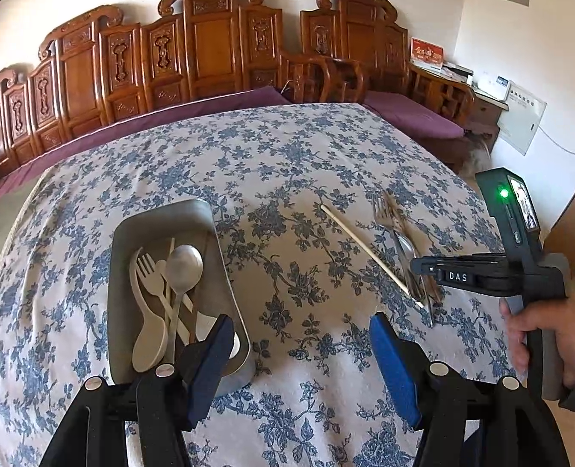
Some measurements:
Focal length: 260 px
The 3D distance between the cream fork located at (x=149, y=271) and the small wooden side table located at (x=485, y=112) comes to 72.2 inches.
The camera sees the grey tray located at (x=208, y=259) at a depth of 12.0 inches.
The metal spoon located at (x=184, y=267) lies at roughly 10.5 inches from the camera.
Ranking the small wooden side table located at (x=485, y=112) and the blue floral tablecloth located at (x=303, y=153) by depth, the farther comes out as the small wooden side table.
